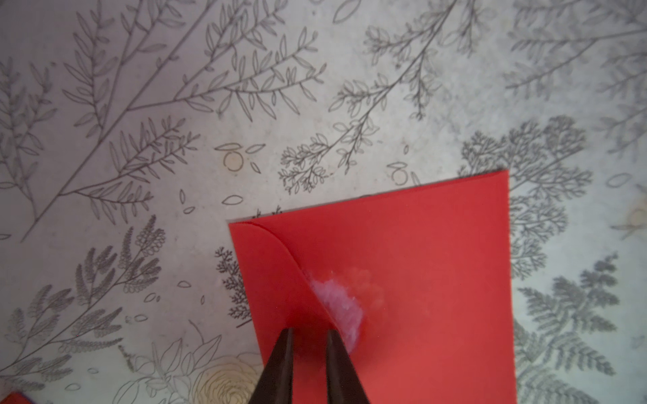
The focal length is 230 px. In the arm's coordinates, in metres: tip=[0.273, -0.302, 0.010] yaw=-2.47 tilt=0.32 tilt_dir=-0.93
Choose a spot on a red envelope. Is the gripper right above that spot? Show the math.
Red envelope: pixel (401, 256)
Going straight down, the gripper lands at: (315, 334)
Offset right in the image: about 0.036 m
Offset up in the image: about 0.032 m
Image right, in the arm's axes = (cos(yaw), sin(yaw)) = (cos(-2.47), sin(-2.47)) = (-0.783, -0.622)
Image up, in the arm's axes = (-sin(yaw), cos(yaw)) = (0.622, -0.783)
Move = offset right * image right + offset up * image up = 0.036 * (-0.783, -0.622) + 0.032 * (0.622, -0.783) = (-0.008, -0.047) m
Goal = tip + move = (0.273, -0.302) + (-0.008, -0.047) = (0.265, -0.349) m
Distance to move = sqrt((-0.008)^2 + (-0.047)^2) = 0.048 m
Lined up (within 0.02 m)? 0.048 >= 0.02, so no
